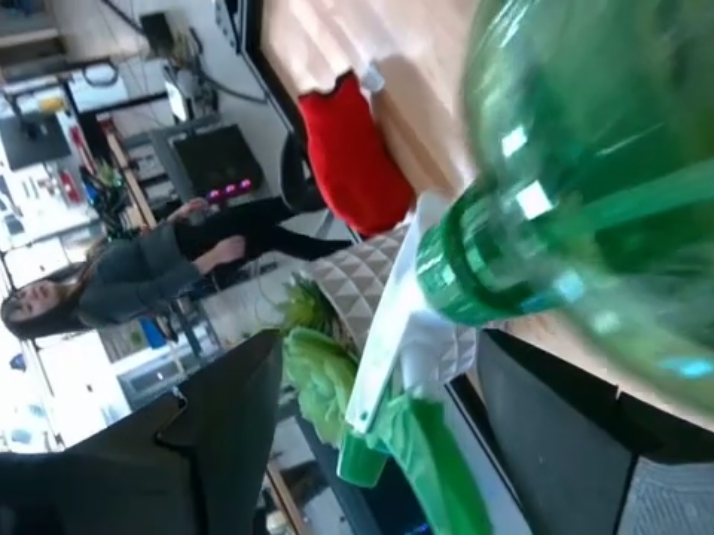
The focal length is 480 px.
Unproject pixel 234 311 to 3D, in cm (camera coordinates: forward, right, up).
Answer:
(362.1, -92.9, -33.3)

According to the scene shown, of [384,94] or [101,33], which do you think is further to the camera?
[101,33]

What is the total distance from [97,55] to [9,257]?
62.50 inches

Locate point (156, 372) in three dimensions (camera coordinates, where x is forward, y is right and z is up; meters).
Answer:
(3.558, -1.499, -0.786)

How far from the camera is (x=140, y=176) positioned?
133.40 inches

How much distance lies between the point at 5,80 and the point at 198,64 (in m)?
1.332

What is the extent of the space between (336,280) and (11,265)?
3.913 metres

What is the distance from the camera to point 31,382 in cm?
337.1

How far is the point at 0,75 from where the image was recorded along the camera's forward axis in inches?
128.83

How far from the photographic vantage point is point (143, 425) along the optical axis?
0.063m

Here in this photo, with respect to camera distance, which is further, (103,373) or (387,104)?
(103,373)

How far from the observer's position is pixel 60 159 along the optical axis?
3.473 metres

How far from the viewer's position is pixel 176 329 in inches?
141.07

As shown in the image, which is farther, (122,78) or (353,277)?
(122,78)

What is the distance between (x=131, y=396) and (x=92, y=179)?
1.607m

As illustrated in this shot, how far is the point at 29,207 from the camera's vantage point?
3432mm

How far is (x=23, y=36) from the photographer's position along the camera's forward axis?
129.67 inches
